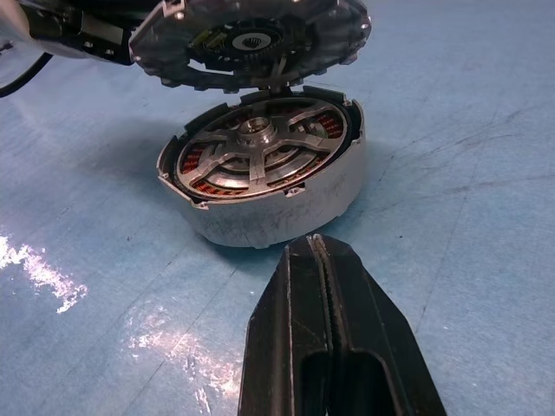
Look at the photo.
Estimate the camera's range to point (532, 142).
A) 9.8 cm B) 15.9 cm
B
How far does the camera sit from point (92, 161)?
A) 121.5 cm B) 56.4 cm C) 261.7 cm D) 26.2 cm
D
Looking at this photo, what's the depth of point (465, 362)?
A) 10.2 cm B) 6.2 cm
A
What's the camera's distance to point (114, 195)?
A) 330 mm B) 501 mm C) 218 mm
C
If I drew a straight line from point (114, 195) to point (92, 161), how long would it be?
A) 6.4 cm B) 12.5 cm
A
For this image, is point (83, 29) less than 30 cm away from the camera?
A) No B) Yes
B
